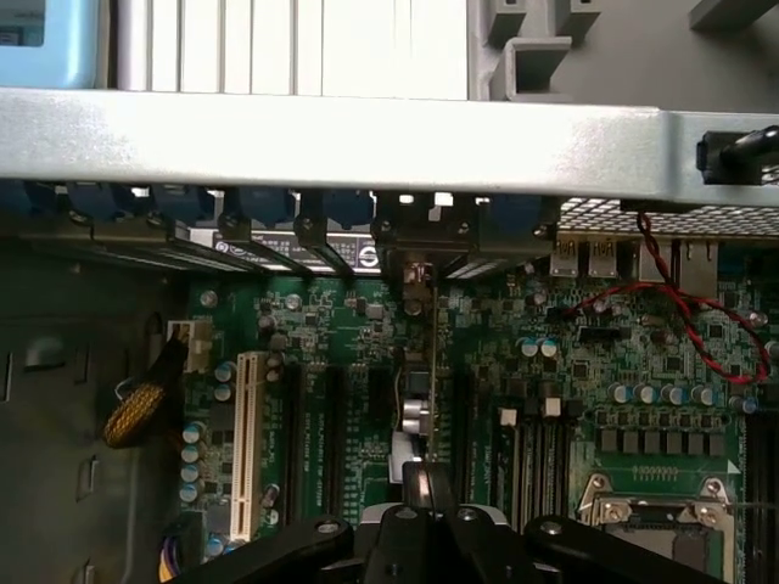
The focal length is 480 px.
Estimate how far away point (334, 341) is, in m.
0.235
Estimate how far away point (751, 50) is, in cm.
25.1
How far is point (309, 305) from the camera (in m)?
0.236
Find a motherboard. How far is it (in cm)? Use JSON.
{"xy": [593, 419], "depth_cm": 23.3}
